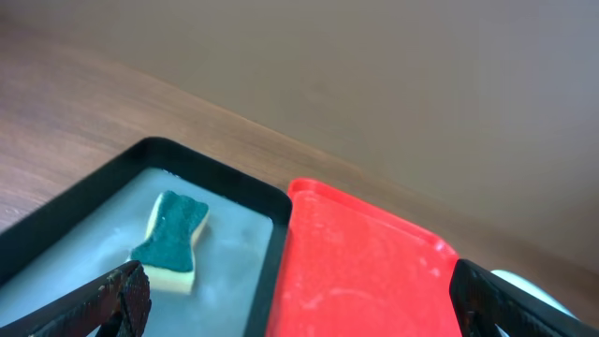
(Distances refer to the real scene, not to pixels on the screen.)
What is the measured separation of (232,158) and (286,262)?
200 millimetres

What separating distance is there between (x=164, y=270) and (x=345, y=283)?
0.670 ft

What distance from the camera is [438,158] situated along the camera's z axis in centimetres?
64.2

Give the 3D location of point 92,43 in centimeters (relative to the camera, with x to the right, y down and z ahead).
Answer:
(-39.1, -23.6, 56.5)

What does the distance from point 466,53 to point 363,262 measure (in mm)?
417

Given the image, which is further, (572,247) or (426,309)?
(572,247)

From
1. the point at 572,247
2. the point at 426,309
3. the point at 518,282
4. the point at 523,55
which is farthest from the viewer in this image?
the point at 572,247

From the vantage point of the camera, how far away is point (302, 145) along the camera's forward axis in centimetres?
62.7

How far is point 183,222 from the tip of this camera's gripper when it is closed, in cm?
21.6

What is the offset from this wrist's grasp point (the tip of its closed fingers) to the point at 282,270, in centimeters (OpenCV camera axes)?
(-1.8, 7.5, 23.1)

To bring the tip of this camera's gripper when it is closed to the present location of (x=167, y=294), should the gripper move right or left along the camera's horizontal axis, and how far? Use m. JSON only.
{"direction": "left", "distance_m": 0.109}

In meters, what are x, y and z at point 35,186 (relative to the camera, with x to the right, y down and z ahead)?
(-0.247, 0.016, 0.279)

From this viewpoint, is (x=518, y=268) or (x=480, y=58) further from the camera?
(x=518, y=268)

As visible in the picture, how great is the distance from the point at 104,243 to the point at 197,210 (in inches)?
3.27

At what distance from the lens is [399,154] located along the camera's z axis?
64.2 centimetres

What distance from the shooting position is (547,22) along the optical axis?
1.658 feet

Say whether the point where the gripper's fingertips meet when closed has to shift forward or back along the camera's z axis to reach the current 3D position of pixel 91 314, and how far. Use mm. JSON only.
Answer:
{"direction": "back", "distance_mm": 24}

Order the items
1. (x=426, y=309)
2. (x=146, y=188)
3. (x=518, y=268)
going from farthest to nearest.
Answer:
1. (x=518, y=268)
2. (x=426, y=309)
3. (x=146, y=188)

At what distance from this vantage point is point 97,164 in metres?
0.337

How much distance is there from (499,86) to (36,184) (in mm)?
700

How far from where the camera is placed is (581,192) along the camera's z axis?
0.660 metres

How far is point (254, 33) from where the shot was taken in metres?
0.544

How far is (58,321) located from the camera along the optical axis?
62mm

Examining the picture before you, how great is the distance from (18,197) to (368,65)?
1.715 ft

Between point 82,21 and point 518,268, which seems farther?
point 518,268

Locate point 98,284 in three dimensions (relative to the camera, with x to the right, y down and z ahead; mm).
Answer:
(-51, 29, 76)

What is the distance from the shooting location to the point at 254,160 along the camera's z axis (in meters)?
0.493
